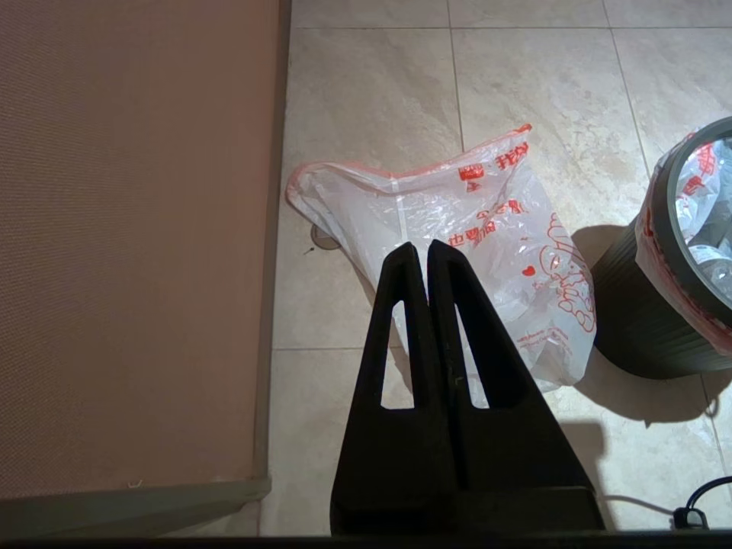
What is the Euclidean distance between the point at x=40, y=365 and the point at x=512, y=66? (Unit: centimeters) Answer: About 92.7 cm
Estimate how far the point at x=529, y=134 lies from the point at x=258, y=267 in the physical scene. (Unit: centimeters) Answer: About 53.7 cm
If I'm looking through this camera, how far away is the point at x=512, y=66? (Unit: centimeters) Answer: About 93.4 cm
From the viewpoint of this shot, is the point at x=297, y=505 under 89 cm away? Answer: Yes
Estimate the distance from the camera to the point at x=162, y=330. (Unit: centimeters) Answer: About 36.2 cm
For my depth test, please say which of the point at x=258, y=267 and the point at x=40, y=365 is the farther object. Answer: The point at x=258, y=267
